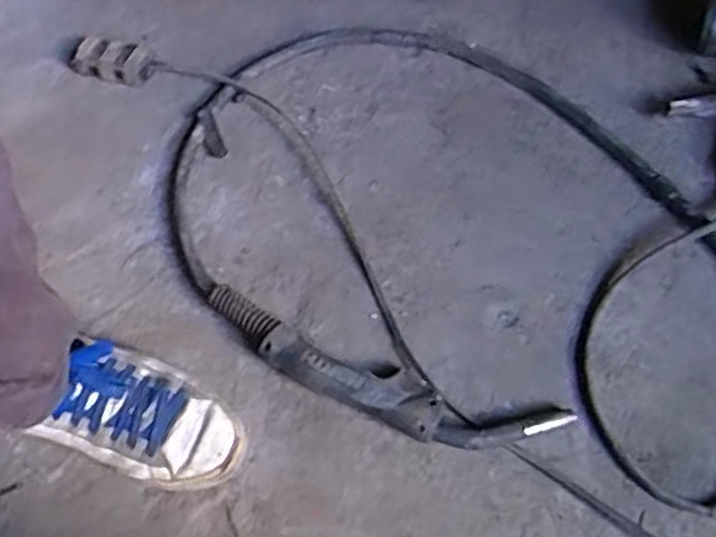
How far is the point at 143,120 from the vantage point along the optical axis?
896 mm

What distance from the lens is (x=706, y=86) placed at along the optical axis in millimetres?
883

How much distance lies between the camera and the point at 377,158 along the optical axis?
0.85 m

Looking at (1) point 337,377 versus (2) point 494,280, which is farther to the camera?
(2) point 494,280

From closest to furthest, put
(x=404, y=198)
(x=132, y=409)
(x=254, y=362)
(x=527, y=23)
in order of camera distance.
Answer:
(x=132, y=409) < (x=254, y=362) < (x=404, y=198) < (x=527, y=23)

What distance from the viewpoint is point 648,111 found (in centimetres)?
87.5

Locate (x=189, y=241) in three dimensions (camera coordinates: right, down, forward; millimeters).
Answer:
(-181, -29, 787)

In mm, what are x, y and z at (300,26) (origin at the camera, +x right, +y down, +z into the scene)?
(-75, -317, 960)

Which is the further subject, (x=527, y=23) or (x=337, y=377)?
(x=527, y=23)

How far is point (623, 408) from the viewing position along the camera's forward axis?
70.1 centimetres

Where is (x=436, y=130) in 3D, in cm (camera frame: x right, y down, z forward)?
(9.3, -16.4, 87.2)

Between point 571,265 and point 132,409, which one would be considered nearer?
point 132,409

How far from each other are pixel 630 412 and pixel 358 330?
10.76 inches

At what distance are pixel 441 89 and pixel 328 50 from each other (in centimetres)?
16.0

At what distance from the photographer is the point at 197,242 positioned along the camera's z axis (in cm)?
80.1

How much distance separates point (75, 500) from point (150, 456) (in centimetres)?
9.9

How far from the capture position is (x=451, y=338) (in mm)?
735

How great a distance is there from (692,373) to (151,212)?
23.48 inches

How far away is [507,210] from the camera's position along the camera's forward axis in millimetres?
805

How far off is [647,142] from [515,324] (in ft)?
0.98

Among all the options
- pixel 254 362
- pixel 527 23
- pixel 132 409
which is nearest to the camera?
pixel 132 409

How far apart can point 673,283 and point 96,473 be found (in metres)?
0.60

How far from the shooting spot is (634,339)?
28.94 inches
